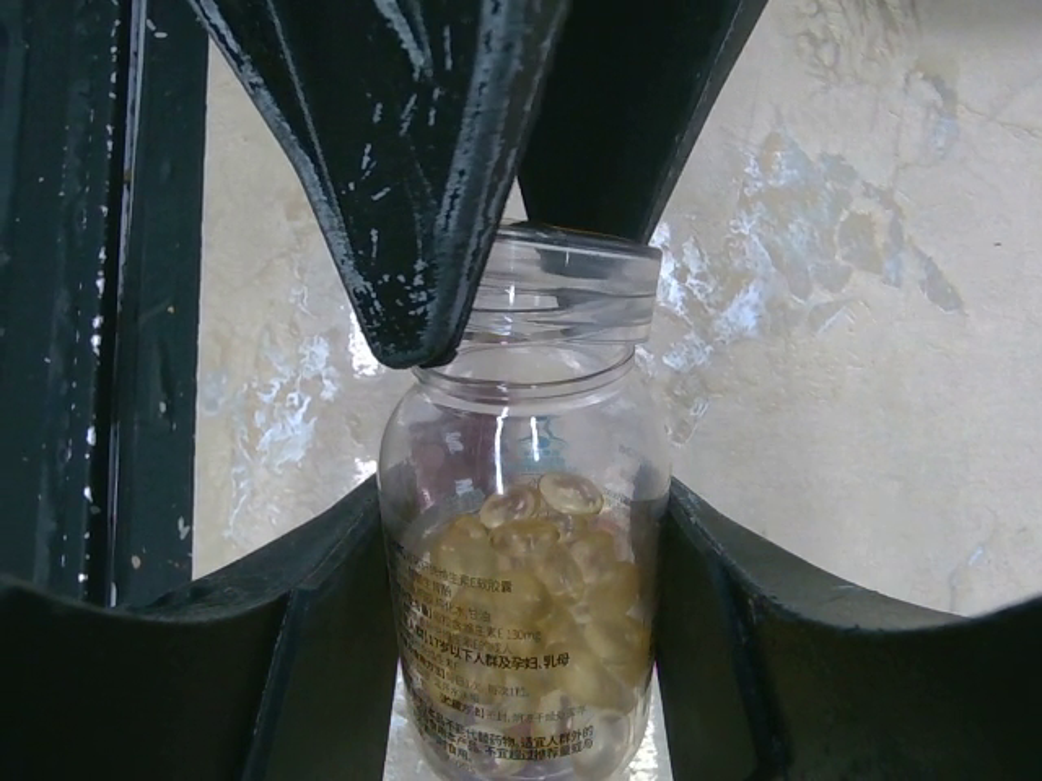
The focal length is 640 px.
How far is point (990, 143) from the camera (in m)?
0.30
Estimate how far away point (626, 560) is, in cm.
10.2
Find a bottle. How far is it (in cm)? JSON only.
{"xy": [526, 451], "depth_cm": 9.3}
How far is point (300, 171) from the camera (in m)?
0.08
